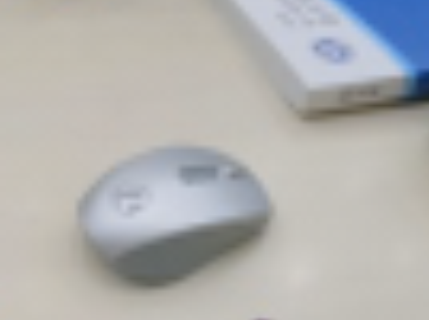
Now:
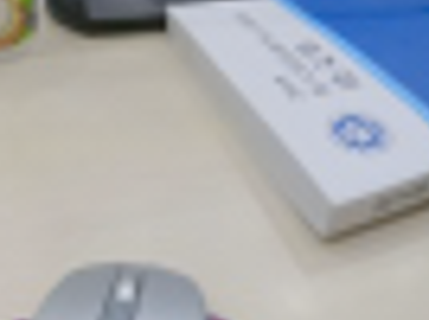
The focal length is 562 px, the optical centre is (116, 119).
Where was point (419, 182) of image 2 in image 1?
[372, 85]
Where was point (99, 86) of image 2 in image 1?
[148, 14]
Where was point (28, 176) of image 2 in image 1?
[100, 65]
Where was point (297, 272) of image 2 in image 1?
[283, 133]
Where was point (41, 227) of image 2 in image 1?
[110, 95]
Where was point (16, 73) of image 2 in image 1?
[86, 1]
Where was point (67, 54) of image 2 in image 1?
out of view
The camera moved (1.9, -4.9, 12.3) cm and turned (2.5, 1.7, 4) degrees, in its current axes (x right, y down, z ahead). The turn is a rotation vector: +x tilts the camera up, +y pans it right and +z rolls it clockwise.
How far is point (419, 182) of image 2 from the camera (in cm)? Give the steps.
In image 1: (372, 85)
Lens distortion: too large to triangulate
Depth by eye ≈ 24.0 cm
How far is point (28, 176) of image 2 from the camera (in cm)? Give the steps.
In image 1: (100, 65)
Lens distortion: small
With the camera's turn undone = (100, 65) rotated by (-2.5, -1.7, -4) degrees = (81, 91)
Shift in y = 91 - 176 = -85 px
Pixels from centre = 91 - 119 = -28 px
Depth = (focal length · move down - pixels from centre · move ahead) / shift = (562 · (-4.9) - (-28) · 12.3) / (-85) = (-2753.8 - (-344.4)) / (-85) = -2409.4 / (-85) = 28.3 cm
